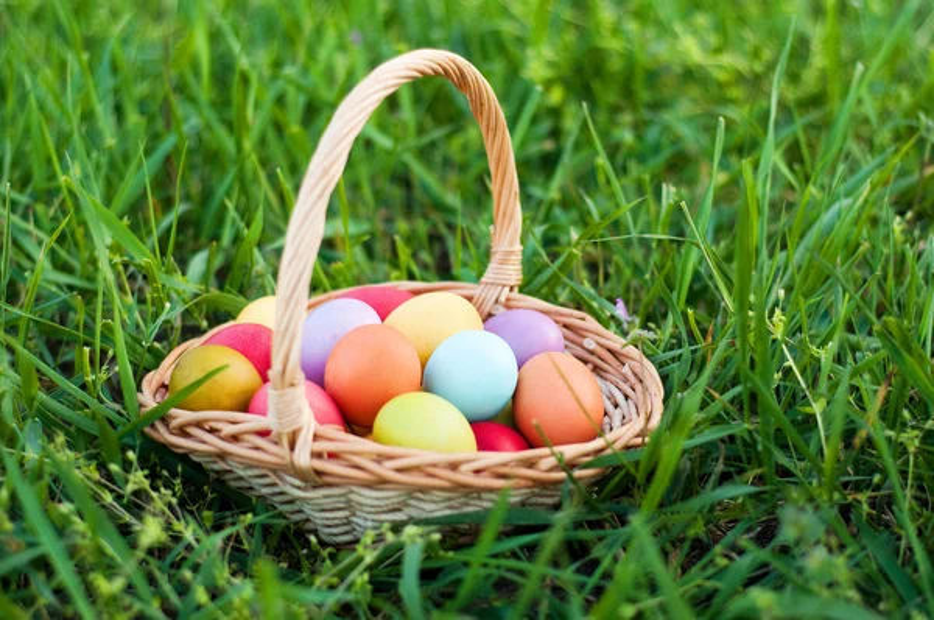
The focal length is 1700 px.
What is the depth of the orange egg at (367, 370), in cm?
83.9
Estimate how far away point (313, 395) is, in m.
0.824
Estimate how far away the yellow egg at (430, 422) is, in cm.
80.7
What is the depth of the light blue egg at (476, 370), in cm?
85.2
